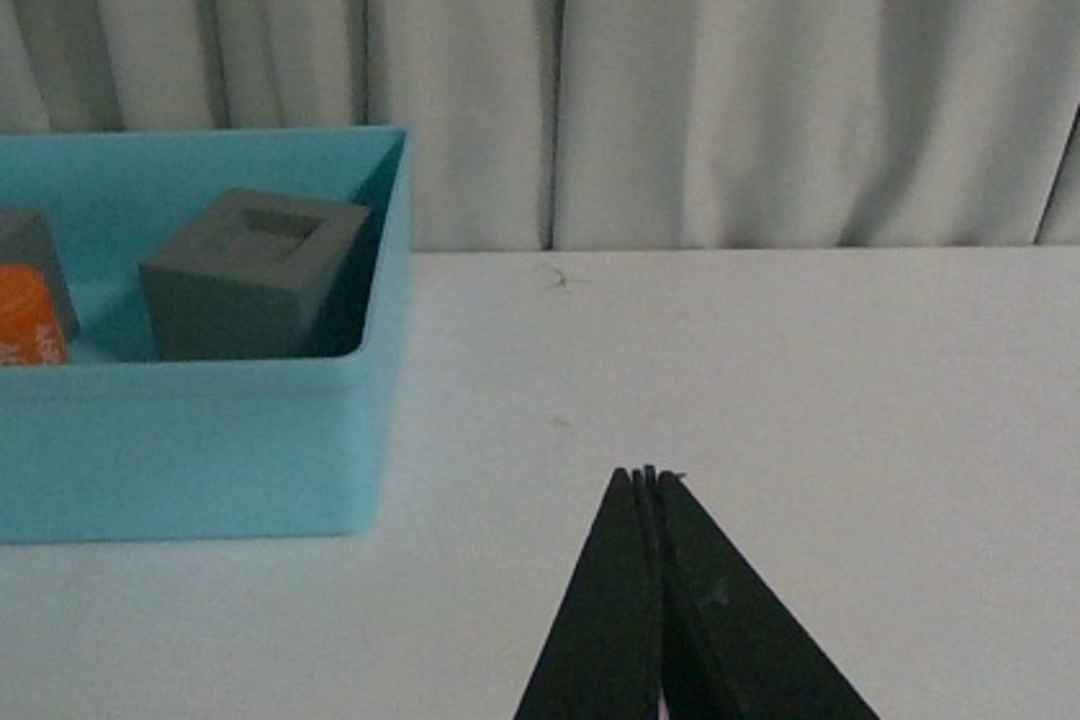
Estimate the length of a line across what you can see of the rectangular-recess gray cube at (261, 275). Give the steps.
Real span ≈ 9.8 cm
Edges: (140, 275), (338, 275)
Apparent span = 338 − 140 = 198 px
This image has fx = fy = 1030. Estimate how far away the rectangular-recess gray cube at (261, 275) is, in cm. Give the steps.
Distance = focal length × real span ÷ apparent span = 1030 × 9.8 ÷ 198 = 51.0 cm
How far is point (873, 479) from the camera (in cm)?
49.8
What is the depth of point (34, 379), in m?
0.400
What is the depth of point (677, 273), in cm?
66.1
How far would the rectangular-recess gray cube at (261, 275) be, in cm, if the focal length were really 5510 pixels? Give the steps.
Distance = focal length × real span ÷ apparent span = 5510 × 9.8 ÷ 198 = 272.7 cm
